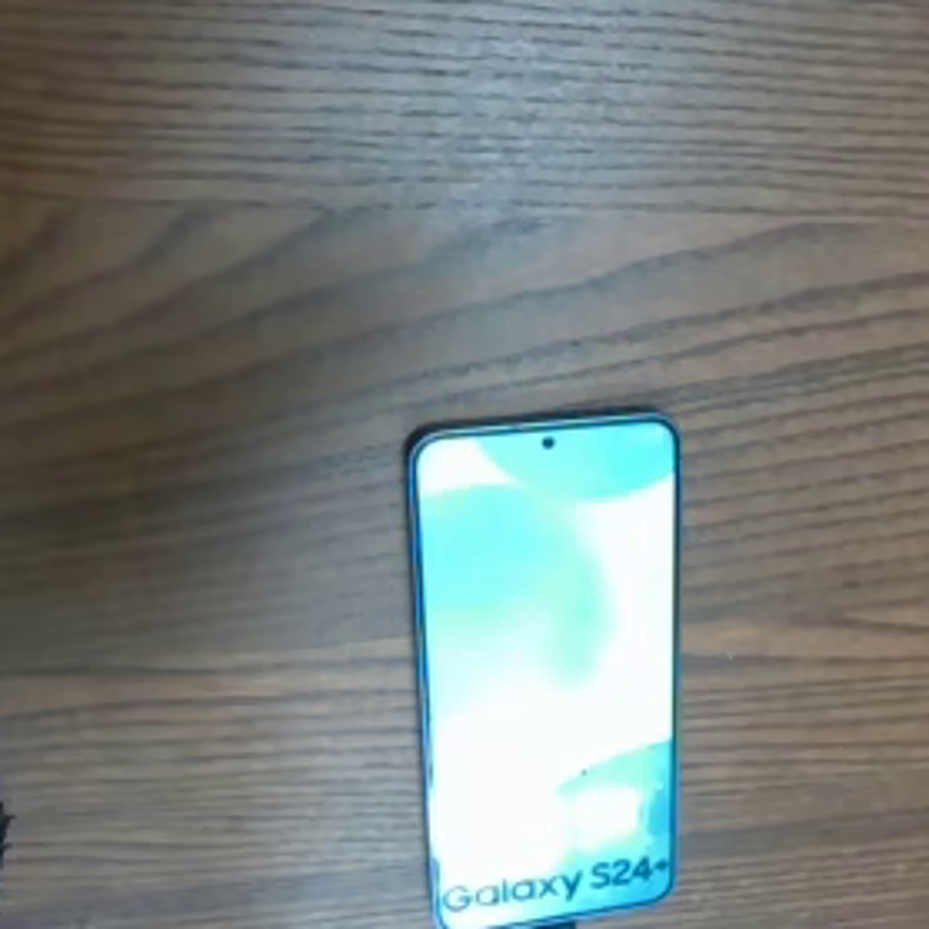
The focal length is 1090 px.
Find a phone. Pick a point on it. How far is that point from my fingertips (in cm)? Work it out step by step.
Where the fingertips would meet: pixel (515, 780), depth ≈ 9.5 cm
Phone: pixel (541, 494), depth ≈ 29.4 cm
Ahead = object depth - fingertip depth = 29.4 - 9.5 = 19.9 cm
Right of the fingertips ≈ 0.5 cm
Down from the fingertips ≈ -0.8 cm
Total distance = √(ahead² + right² + down²) = √(19.9² + 0.5² + (-0.8)²) = 19.9 cm
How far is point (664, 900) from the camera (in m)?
0.345
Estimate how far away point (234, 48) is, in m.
0.260
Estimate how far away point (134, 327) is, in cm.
27.0
